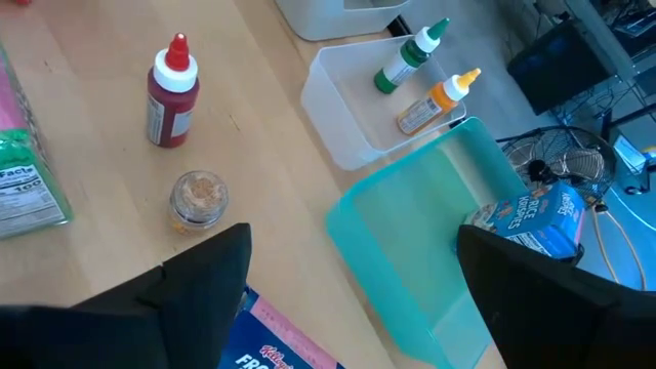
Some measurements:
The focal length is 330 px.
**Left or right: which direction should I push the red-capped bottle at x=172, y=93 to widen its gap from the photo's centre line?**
left

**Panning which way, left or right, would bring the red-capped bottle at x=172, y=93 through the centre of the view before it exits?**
left

